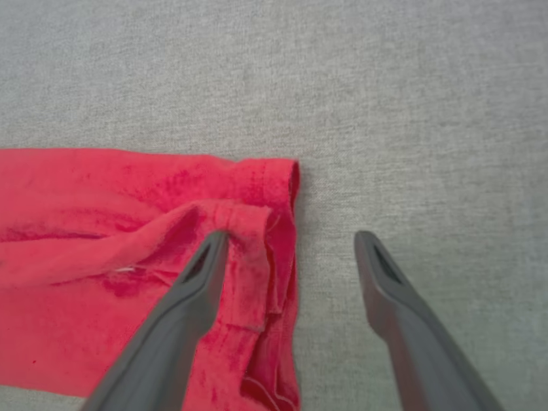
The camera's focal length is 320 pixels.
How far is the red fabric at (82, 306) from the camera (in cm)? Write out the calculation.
True span ≈ 13.1 cm
Edge pixels: (78, 395), (91, 149)
Span in pixels = √((91 - 78)² + (395 - 149)²) = 246 px
Distance = focal length × true span / span in pixels = 320 × 13.1 / 246 = 17.0 cm
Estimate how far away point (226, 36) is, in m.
0.173
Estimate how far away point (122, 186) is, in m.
0.163
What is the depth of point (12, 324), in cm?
17.7
